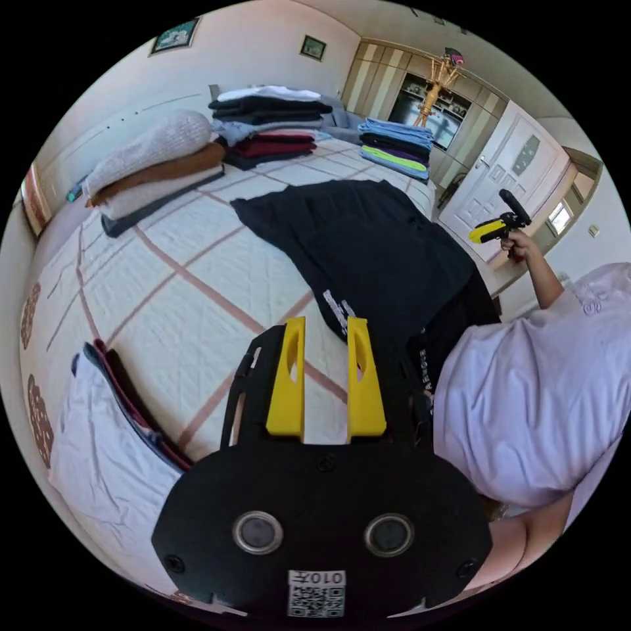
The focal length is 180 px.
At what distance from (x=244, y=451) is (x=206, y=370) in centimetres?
22.2

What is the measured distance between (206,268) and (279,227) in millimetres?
177

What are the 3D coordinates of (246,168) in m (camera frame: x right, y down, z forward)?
(-0.270, -0.584, 0.520)

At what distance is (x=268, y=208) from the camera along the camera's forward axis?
39.2 cm

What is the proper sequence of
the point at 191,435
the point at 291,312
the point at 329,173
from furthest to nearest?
the point at 329,173, the point at 291,312, the point at 191,435

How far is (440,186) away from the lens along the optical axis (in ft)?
9.433

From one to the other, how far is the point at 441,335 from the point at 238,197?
667mm

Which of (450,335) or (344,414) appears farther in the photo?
(450,335)

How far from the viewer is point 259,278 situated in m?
0.310

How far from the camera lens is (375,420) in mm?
65

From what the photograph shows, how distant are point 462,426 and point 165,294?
59.9cm

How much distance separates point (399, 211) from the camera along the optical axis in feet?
1.669

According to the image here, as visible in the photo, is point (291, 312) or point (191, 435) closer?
point (191, 435)

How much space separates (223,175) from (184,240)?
1.249 ft

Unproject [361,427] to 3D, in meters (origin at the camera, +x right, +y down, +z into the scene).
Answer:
(0.017, 0.040, 0.063)

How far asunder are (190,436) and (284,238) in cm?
37.9

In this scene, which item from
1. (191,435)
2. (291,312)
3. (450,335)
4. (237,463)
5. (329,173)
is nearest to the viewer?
(237,463)

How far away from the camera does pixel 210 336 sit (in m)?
0.247

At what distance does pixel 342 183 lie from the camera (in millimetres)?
507

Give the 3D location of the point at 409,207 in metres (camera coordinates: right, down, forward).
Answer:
(0.335, -0.418, 0.541)

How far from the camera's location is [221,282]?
293 mm

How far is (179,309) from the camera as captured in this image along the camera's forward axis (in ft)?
0.847

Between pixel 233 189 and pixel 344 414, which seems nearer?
pixel 344 414
